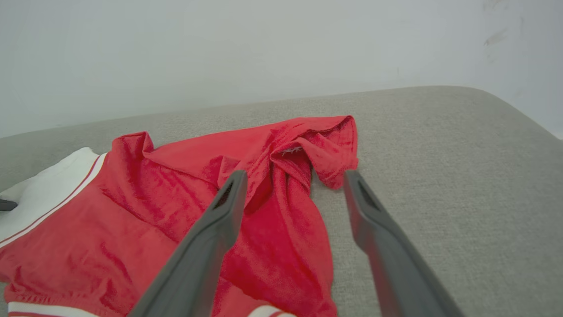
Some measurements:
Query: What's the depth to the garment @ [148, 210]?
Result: ~9.3 inches.
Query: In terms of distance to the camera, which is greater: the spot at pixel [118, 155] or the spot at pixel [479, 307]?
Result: The spot at pixel [118, 155].
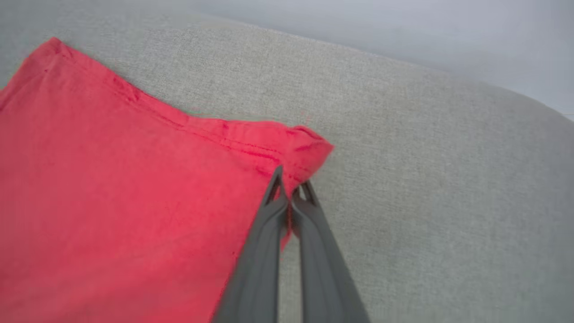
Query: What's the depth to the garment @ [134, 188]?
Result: ~7.3 inches.
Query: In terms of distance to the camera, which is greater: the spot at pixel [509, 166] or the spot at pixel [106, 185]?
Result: The spot at pixel [509, 166].
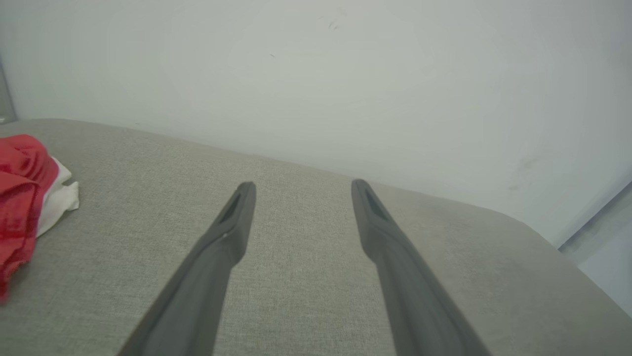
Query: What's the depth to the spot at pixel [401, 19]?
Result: ~19.9 inches.
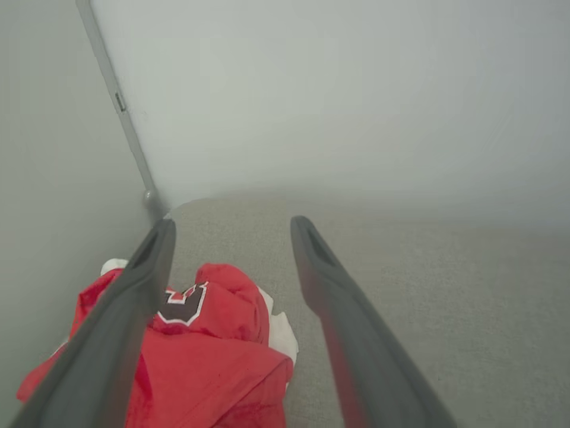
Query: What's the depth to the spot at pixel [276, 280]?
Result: ~13.3 inches.
